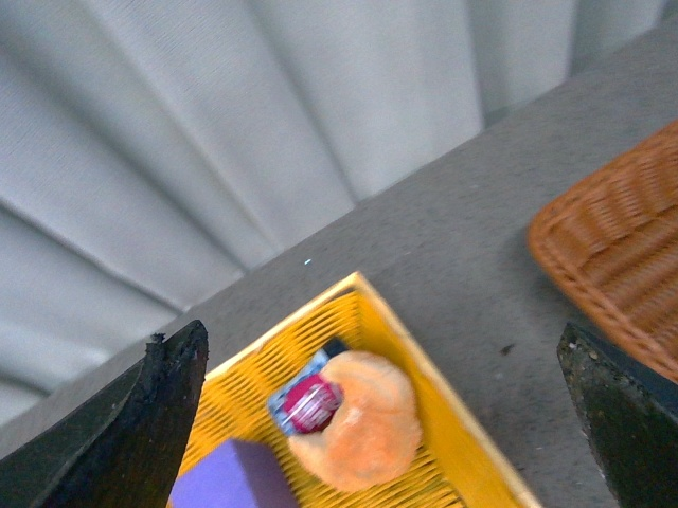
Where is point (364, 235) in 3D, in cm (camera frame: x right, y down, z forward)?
(2.7, -2.6, 43.9)

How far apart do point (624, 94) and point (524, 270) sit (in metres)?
0.226

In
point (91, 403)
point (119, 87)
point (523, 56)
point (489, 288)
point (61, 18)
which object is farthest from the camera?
point (523, 56)

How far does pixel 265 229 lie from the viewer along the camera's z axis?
41.8 centimetres

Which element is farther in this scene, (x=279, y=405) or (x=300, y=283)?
(x=300, y=283)

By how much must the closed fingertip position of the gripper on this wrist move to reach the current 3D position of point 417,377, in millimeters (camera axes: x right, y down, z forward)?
(44, 61, 185)

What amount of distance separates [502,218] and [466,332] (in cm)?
11.9

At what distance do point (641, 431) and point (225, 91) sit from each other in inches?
11.69

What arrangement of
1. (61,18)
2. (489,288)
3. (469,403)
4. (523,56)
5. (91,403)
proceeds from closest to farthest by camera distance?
1. (91,403)
2. (61,18)
3. (469,403)
4. (489,288)
5. (523,56)

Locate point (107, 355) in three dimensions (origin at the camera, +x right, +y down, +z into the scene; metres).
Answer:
(-0.258, 0.106, 0.469)

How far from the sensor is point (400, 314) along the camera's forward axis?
37.8cm

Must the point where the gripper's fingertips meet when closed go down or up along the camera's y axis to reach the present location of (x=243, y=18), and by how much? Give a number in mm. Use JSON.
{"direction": "up", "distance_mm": 175}

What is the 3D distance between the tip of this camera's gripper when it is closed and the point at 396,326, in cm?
20.6

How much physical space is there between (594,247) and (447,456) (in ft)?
0.657

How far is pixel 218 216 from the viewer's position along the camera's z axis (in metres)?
0.402

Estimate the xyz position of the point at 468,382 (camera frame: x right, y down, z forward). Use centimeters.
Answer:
(10.2, 9.5, 32.9)

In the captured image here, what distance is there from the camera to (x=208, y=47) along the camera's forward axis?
270mm

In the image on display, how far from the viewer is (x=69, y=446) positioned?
0.204 feet

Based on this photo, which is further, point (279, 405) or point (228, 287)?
point (228, 287)

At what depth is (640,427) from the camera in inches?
2.99

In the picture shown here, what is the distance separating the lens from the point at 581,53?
18.13 inches

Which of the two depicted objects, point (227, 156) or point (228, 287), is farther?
point (228, 287)

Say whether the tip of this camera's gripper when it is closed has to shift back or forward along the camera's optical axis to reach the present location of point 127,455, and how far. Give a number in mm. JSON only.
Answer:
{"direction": "back", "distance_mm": 32}

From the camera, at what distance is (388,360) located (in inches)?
12.61

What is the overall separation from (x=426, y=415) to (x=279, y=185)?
22.7 centimetres

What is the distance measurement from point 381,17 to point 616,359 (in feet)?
1.032

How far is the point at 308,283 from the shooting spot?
1.409 feet
